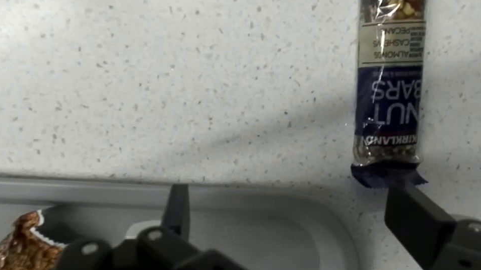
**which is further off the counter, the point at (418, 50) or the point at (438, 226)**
It's the point at (438, 226).

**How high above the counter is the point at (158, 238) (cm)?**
It's 11.7 centimetres up.

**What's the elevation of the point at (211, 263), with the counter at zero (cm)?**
Its height is 13.6 centimetres.

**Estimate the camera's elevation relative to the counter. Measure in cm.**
It's 21.9 centimetres up.

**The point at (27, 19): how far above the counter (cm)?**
Its height is 0.0 centimetres.

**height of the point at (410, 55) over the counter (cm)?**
Its height is 1.9 centimetres.

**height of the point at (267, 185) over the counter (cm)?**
It's 0.0 centimetres up.

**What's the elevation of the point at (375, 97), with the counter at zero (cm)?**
Its height is 1.6 centimetres.

